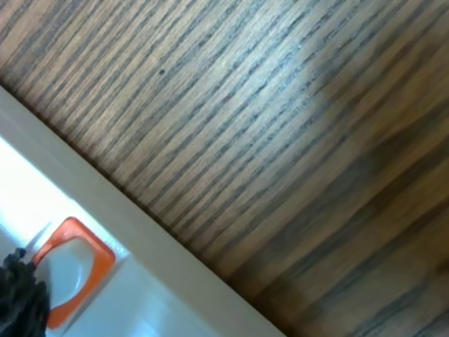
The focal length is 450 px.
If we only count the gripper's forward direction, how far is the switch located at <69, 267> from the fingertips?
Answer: ~7 millimeters
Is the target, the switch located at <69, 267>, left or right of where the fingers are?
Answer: Left
